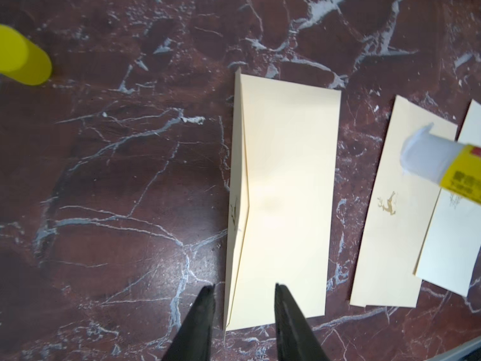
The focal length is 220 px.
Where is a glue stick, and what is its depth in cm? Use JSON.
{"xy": [467, 168], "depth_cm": 10.6}
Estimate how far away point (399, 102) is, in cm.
23.6
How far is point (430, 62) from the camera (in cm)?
25.1
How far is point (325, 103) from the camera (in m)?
0.21
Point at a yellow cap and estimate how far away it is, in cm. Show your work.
Pixel: (12, 55)
Endpoints: (1, 74), (24, 36)
Size in pixels = sqrt((24 - 1)^2 + (74 - 36)^2) = 44 px
Physical size ≈ 2.5 cm
Distance from the camera = focal length * physical size / size in pixels = 220 * 2.5 / 44 = 12.5 cm
